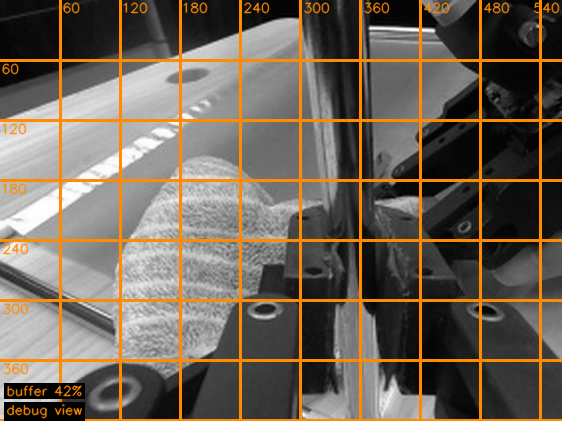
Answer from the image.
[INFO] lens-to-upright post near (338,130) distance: 8.0 centimetres.
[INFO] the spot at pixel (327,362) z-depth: 8.0 centimetres.
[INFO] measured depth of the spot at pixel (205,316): 15.7 centimetres.
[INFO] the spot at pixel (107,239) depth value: 27.2 centimetres.
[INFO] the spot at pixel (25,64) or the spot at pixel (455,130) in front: The spot at pixel (455,130).
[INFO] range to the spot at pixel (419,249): 8.3 centimetres.
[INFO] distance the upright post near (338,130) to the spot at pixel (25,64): 190.1 centimetres.
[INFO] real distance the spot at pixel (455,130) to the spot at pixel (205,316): 13.4 centimetres.
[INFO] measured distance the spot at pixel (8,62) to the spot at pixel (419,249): 189.3 centimetres.
